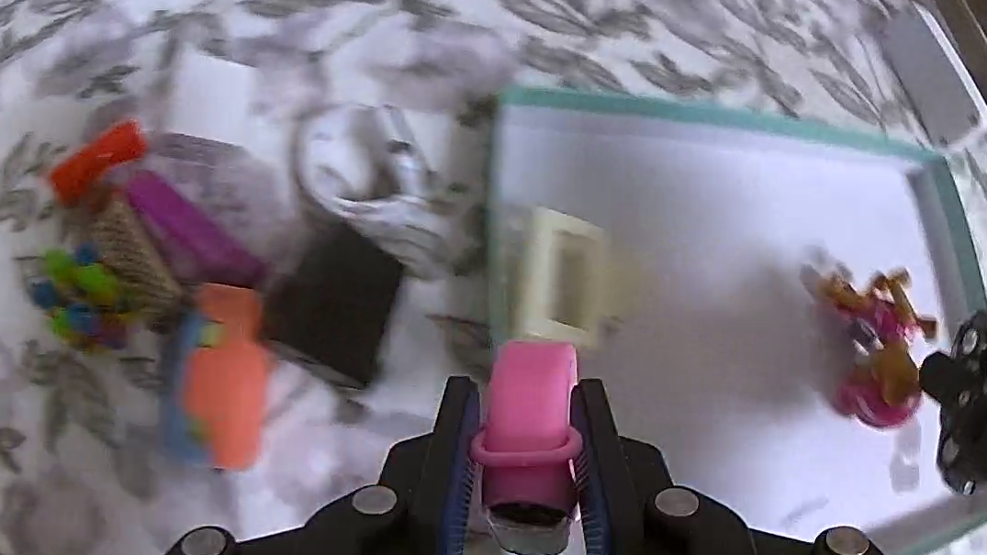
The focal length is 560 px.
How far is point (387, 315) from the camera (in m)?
0.20
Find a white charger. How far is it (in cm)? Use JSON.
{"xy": [212, 86], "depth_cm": 21.2}
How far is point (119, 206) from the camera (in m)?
0.20
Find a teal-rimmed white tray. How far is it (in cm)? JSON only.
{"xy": [701, 123], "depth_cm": 26.3}
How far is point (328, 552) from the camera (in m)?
0.06
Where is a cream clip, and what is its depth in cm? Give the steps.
Position in the image: (566, 281)
Edges: (514, 270), (611, 285)
Apparent span = √((611 − 514)² + (285 − 270)²) = 98 px
True span ≈ 3.9 cm
Depth = focal length × true span / apparent span = 560 × 3.9 / 98 = 22.3 cm
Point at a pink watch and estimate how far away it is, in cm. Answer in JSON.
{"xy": [529, 407], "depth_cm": 10.4}
